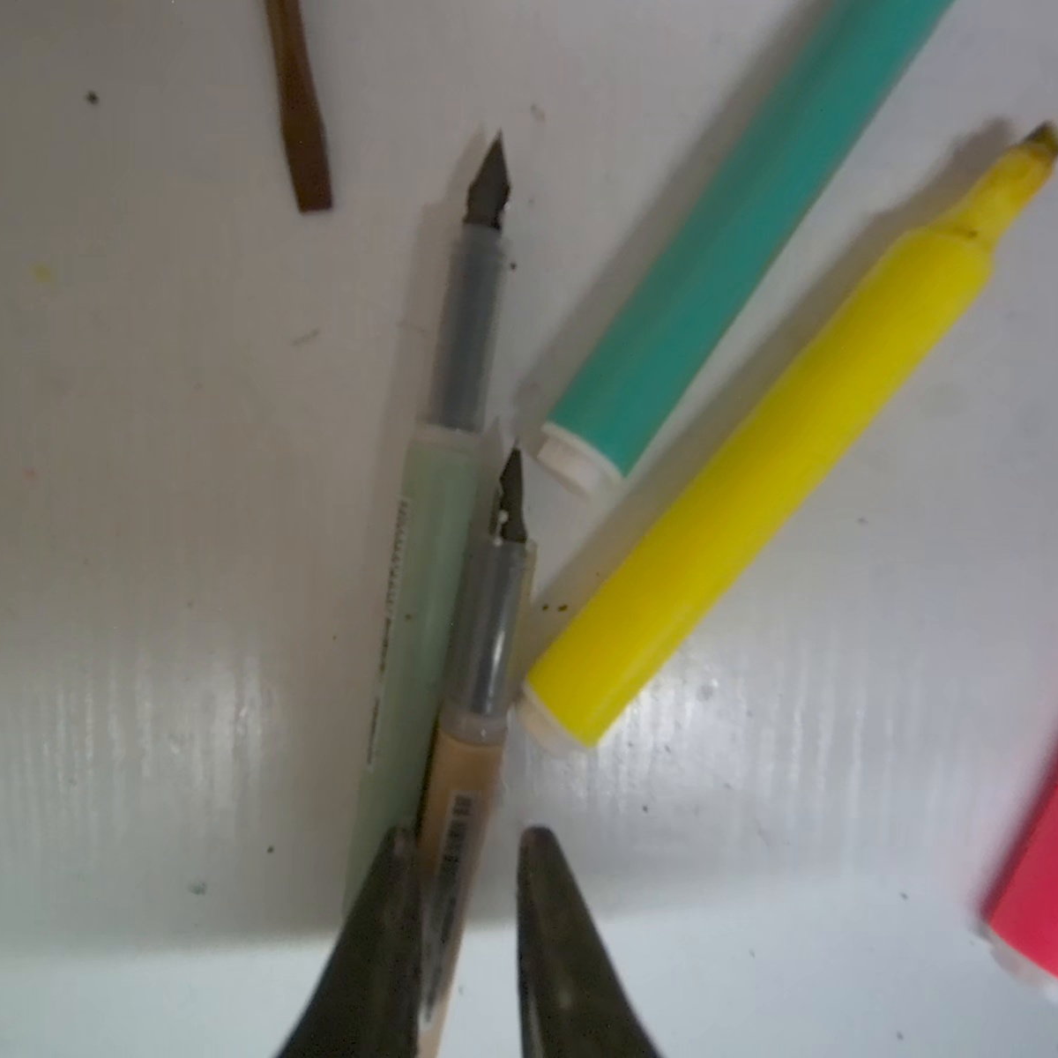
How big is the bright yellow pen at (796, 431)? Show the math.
Real size ≈ 11.8 cm
Opposite edges: (535, 738), (1056, 129)
Size in the image = √((1056 − 535)² + (738 − 129)²) = 801 px
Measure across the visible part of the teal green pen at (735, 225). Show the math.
Real size ≈ 1.4 cm
Opposite edges: (698, 200), (777, 254)
Size in the image = √((777 − 698)² + (254 − 200)²) = 96 px
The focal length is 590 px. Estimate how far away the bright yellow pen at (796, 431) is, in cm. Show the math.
Distance = focal length × real size ÷ size in the image = 590 × 11.8 ÷ 801 = 8.7 cm
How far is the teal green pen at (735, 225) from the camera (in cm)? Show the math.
Distance = focal length × real size ÷ size in the image = 590 × 1.4 ÷ 96 = 8.6 cm
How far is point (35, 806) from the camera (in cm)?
9.9
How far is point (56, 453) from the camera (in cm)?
9.1
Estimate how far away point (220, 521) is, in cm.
9.5
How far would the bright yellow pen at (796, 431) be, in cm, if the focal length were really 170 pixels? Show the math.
Distance = focal length × real size ÷ size in the image = 170 × 11.8 ÷ 801 = 2.5 cm
